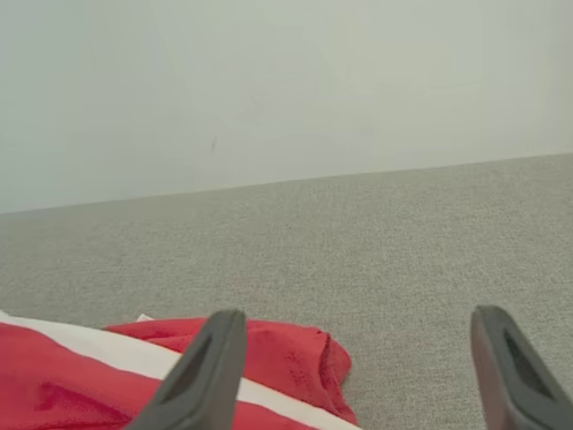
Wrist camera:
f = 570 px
Could you check which is nearer to the camera, pixel x=383, y=1 or pixel x=249, y=197?
Pixel x=249, y=197.
From the viewpoint of this shot, is pixel x=149, y=78 under 40cm away? Answer yes or no.
No.
Distance between pixel x=104, y=46 and pixel x=362, y=73 please
27.7cm.
